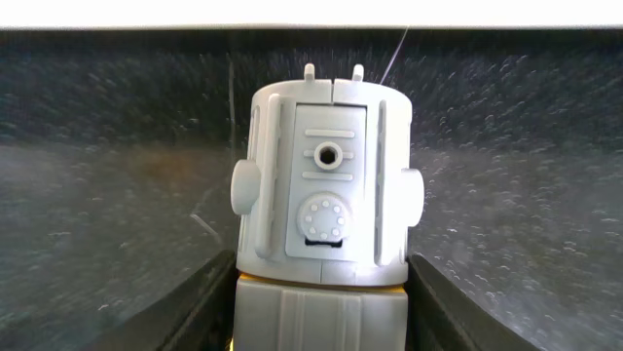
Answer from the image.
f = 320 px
Determine whether the point at (193, 175) is positioned farther from the camera than the point at (343, 316).
Yes.

which of the point at (289, 77) and the point at (443, 327) does the camera see from farther away
The point at (289, 77).

Depth order question: does the point at (453, 250) come after the point at (411, 30) going away from the camera?
No.

Distance of the point at (240, 99) from the lens? Round it.
~20 cm.

how far is it the point at (343, 316) to the point at (193, 175)
Round it.
~14 cm.

Please compute the straight-line distance between the point at (289, 77) and the point at (411, 30). Round it.
~8 cm.

how far is the point at (453, 250) from the point at (443, 327) in real life
Round it.
~12 cm.

